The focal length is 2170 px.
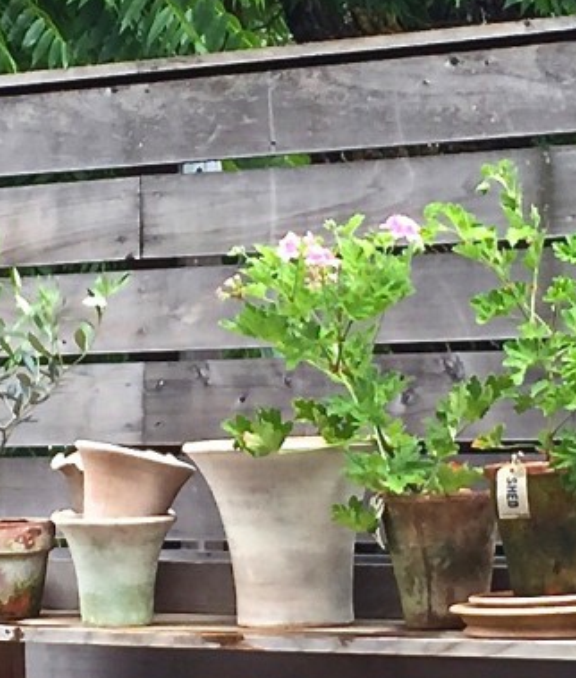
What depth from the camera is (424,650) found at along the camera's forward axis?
2495 millimetres

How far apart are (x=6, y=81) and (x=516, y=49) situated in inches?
34.9

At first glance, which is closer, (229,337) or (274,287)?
(274,287)

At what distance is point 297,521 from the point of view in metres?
2.72

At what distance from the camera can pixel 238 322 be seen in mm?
2624

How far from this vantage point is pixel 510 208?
2771 mm

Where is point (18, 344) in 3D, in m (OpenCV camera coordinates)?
(-0.39, 0.01, 3.15)

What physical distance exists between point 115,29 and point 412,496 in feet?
5.76

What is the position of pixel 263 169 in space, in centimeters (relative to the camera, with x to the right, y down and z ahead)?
(-4, -25, 325)

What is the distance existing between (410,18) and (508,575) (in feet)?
7.67

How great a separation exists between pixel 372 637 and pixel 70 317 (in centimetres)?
101

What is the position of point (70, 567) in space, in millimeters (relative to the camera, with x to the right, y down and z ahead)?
(-329, 346, 3275)

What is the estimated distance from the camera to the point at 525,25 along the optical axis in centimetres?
300

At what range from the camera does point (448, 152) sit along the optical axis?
309cm

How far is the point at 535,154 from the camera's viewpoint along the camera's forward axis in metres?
2.99

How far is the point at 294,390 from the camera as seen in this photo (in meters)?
3.16

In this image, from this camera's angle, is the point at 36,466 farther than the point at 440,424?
Yes

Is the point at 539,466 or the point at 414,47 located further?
the point at 414,47

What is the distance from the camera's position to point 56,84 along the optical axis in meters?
3.43

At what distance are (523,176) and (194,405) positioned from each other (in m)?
0.62

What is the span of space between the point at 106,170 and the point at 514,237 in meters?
0.91
